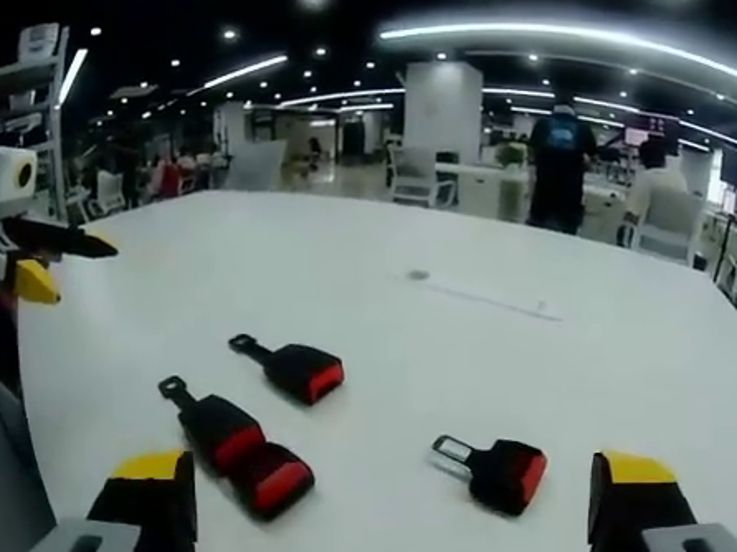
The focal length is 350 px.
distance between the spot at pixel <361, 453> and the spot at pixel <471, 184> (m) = 3.29
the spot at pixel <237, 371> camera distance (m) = 0.35
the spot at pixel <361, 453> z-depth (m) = 0.25
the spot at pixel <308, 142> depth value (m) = 6.13
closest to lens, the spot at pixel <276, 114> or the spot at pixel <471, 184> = spot at pixel <471, 184>
